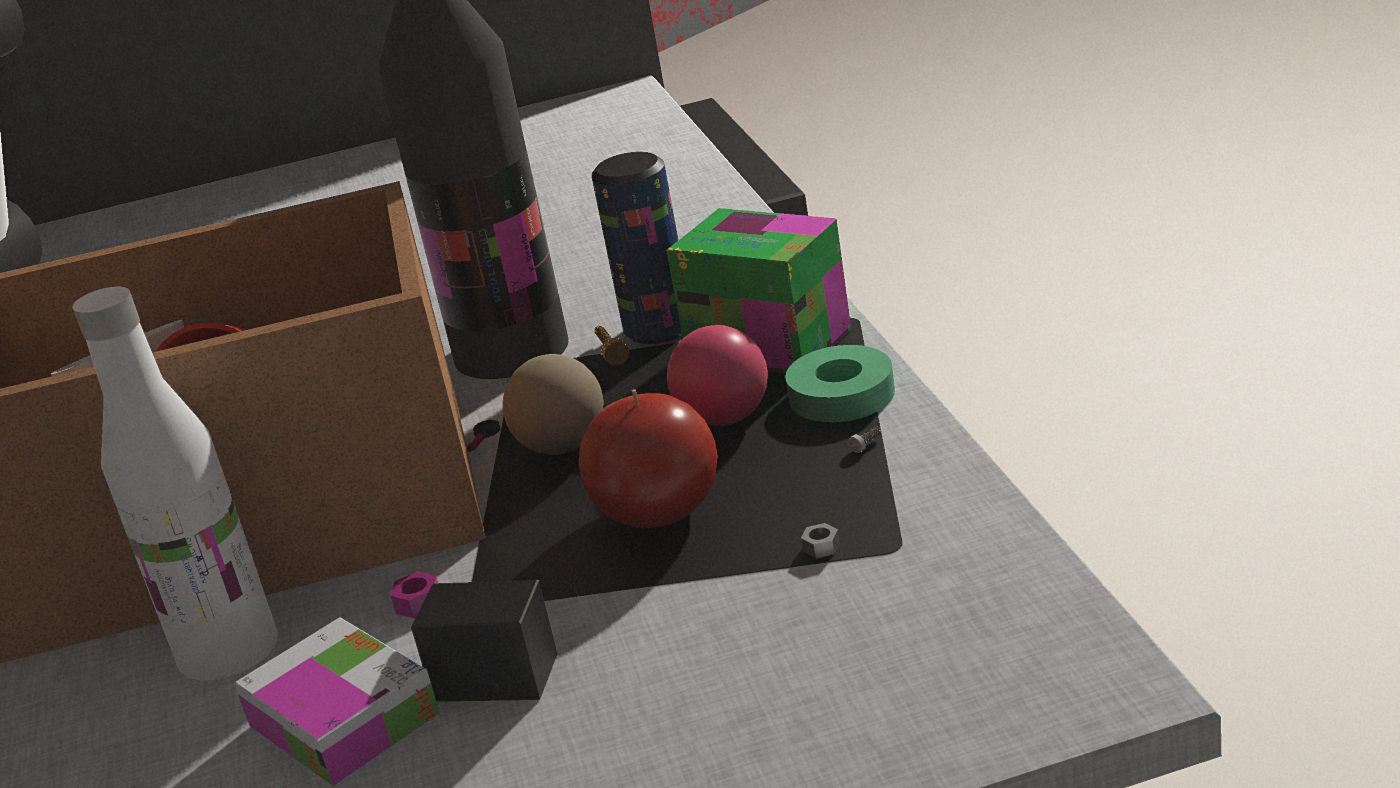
Which object has the greater depth, the spot at (1214, 491) or the can located at (639, 243)?

spot at (1214, 491)

How far is the spot at (120, 524) from the ball located at (551, 403)? (in centimeters) A rough figure will do.

27

So how far away from us is the spot at (507, 154) in this picture? (in centimeters) A rough figure will do.

121

What is the depth value of the ball located at (551, 403)? (in centimeters) A rough figure will do.

112

Camera-to-nut located at (411, 593) range? (in centimeters) A rough figure will do.

104

